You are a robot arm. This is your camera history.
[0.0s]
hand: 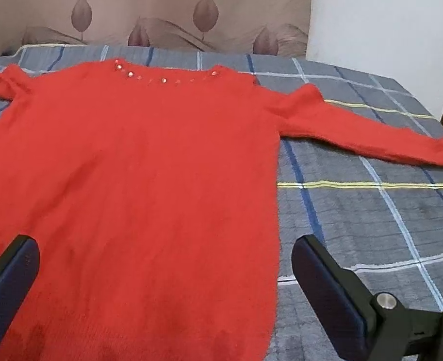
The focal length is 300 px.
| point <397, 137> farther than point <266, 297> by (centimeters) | 20 |
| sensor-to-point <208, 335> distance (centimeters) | 17 |
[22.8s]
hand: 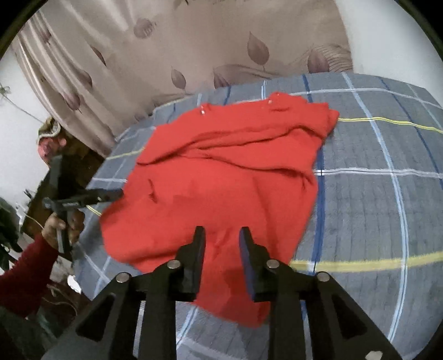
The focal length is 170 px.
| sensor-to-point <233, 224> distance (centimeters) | 18 |
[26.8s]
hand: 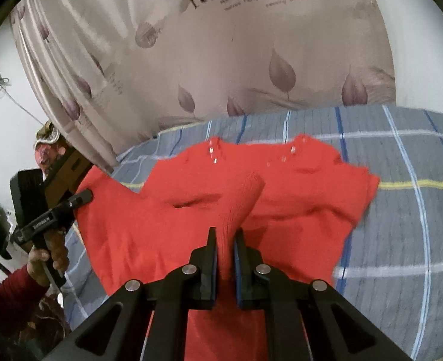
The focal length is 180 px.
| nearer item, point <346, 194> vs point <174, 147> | point <346, 194> |
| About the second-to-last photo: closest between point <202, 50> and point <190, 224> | point <190, 224> |
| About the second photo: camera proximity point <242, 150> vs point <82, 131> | point <242, 150> |
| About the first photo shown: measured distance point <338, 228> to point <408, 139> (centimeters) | 25 |
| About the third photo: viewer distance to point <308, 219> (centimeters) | 17 |
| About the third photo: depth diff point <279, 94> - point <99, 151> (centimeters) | -47 |
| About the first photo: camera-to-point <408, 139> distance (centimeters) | 39 |
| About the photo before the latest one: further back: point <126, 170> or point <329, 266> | point <126, 170> |
